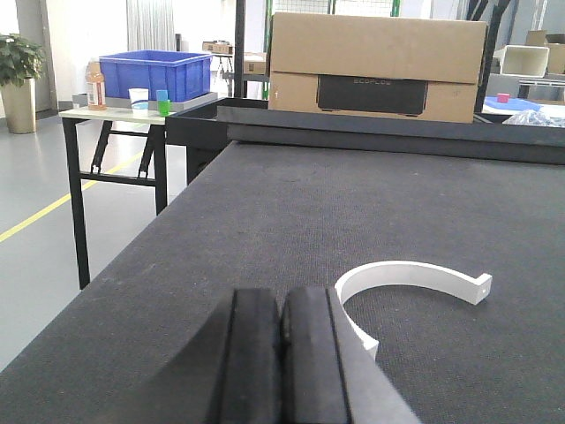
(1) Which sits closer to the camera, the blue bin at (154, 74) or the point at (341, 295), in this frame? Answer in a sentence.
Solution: Between the blue bin at (154, 74) and the point at (341, 295), the one that comes first in depth is the point at (341, 295).
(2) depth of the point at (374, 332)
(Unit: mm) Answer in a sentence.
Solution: The estimated depth of the point at (374, 332) from the camera is 376 millimeters.
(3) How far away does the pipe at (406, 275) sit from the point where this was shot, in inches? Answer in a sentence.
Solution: The estimated depth of the pipe at (406, 275) from the camera is 17.7 inches.
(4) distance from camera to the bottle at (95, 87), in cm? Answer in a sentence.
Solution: Along the camera's viewing axis, the bottle at (95, 87) is 154.3 centimeters out.
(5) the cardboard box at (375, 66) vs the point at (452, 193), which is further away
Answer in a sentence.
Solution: Of the cardboard box at (375, 66) and the point at (452, 193), the one with the larger depth is the cardboard box at (375, 66).
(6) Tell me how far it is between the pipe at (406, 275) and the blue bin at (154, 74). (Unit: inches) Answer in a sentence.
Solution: The estimated distance from the blue bin at (154, 74) to the pipe at (406, 275) is 54.7 inches.
